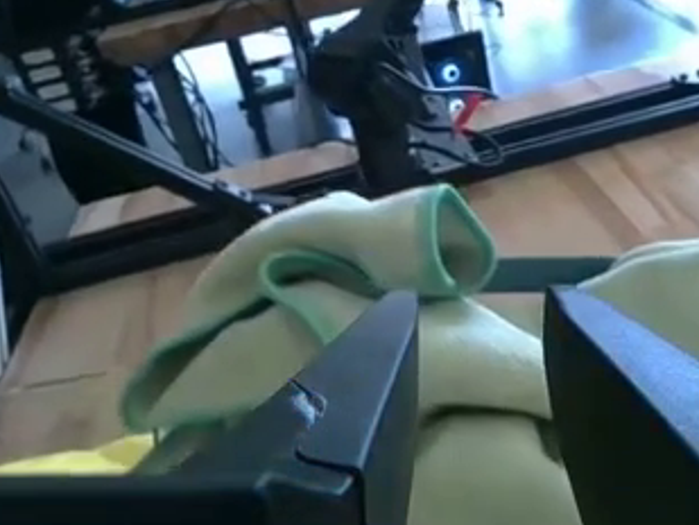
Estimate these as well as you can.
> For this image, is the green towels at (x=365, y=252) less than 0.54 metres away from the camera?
Yes
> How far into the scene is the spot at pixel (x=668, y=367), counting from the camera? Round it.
0.08 metres
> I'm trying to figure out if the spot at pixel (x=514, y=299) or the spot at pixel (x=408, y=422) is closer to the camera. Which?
The spot at pixel (x=408, y=422)
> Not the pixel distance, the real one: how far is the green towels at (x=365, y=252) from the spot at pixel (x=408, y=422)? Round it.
0.15 metres
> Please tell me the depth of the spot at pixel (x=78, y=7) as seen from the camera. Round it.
1.86 metres
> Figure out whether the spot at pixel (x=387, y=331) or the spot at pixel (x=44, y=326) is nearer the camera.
The spot at pixel (x=387, y=331)
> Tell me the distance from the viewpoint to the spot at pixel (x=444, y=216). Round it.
0.24 metres
